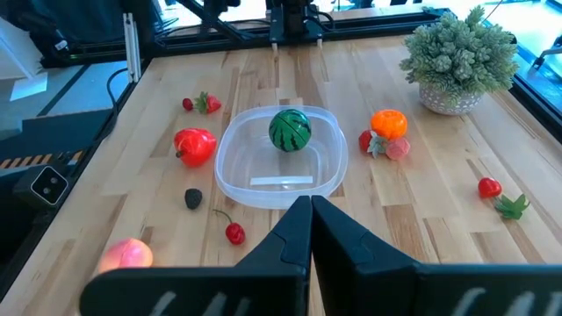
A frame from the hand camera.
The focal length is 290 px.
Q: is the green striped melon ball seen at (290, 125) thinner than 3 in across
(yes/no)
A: yes
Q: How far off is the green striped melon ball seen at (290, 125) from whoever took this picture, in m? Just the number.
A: 0.39
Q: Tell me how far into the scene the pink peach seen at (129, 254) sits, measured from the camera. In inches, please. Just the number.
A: 12
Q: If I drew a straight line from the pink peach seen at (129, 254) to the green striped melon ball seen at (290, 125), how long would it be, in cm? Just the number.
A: 24
